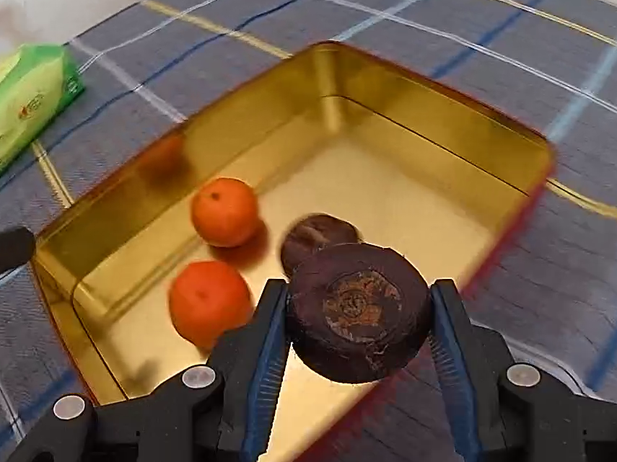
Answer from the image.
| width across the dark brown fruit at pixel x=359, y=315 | 3.6 cm. |
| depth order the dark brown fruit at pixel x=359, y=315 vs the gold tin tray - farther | The gold tin tray. |
